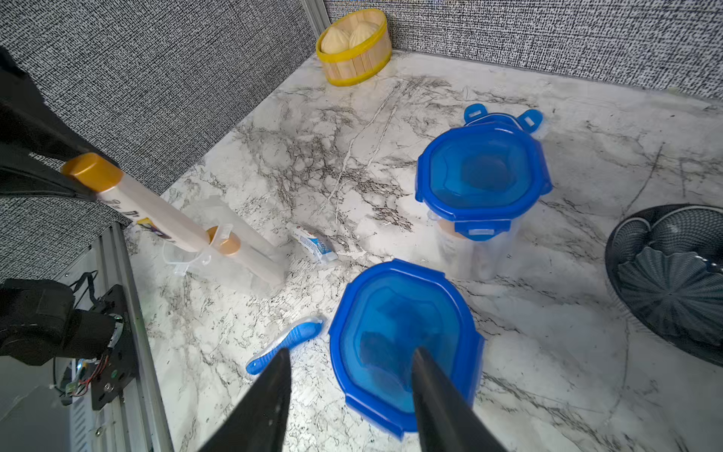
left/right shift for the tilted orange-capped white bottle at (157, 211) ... 17 cm to the left.
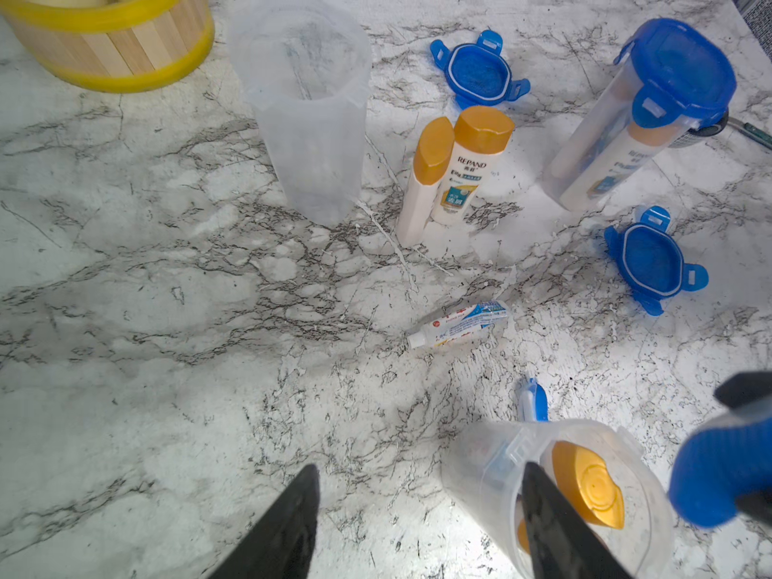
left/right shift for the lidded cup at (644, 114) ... 17 cm to the right.
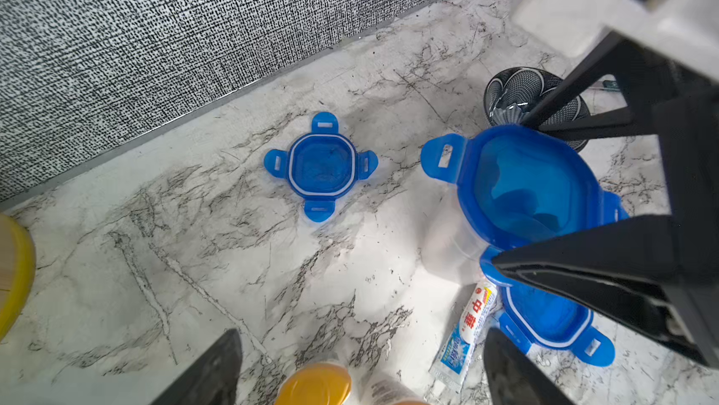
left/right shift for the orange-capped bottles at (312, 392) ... 2 cm to the left.
